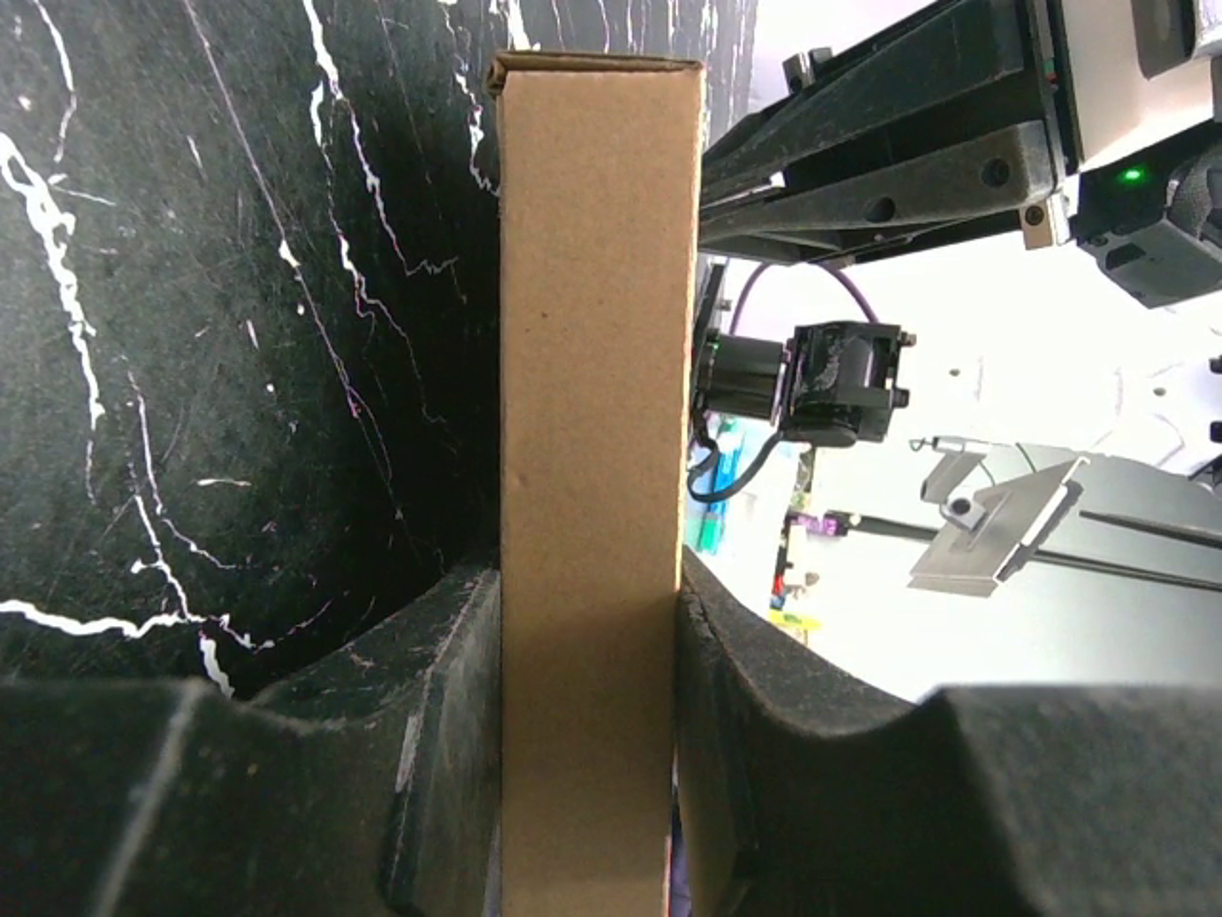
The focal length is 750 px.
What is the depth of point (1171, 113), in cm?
19.4
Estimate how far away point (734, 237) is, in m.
0.267
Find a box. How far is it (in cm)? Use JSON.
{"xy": [600, 132], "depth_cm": 10.4}
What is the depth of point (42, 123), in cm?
6.6
